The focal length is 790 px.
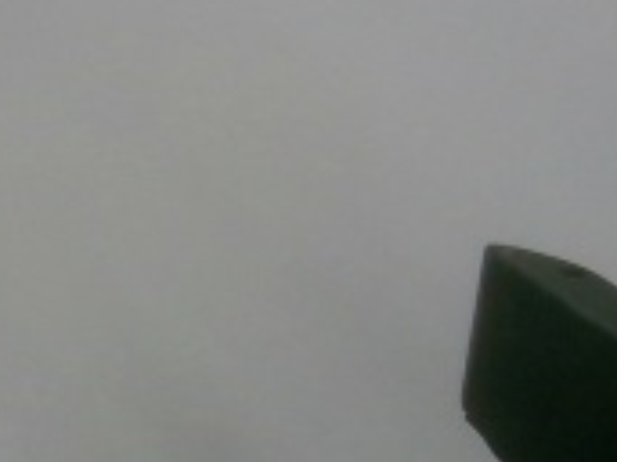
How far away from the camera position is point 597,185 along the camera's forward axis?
294 millimetres

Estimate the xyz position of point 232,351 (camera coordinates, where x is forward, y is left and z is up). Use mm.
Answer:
(224, 22, -34)

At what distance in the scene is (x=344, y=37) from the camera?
32.1 centimetres

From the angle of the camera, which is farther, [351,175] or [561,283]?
[351,175]

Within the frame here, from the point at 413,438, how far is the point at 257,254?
0.07 meters

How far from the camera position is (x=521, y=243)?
271mm

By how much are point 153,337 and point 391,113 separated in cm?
12.9

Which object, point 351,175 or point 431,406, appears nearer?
point 431,406

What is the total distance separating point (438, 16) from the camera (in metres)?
0.34

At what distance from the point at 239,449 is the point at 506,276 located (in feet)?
0.41

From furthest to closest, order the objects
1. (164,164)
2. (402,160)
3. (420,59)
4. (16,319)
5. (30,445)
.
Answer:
(420,59), (402,160), (164,164), (16,319), (30,445)

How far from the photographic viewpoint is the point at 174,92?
28.4 cm

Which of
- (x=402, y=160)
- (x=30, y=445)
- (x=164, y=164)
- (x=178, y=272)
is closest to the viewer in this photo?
(x=30, y=445)

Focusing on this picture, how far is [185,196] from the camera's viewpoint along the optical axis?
25.5cm

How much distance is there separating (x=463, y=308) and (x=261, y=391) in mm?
69

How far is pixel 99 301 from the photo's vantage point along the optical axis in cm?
22.4

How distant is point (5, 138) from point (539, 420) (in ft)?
0.70

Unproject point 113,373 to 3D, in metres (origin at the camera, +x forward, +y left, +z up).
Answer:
(0.211, 0.054, -0.040)

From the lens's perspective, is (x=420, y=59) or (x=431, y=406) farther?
(x=420, y=59)

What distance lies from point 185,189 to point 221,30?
85 millimetres

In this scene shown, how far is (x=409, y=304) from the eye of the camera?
0.810 feet

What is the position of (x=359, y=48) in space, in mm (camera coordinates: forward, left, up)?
(318, -18, 71)

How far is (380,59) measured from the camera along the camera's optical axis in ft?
1.04
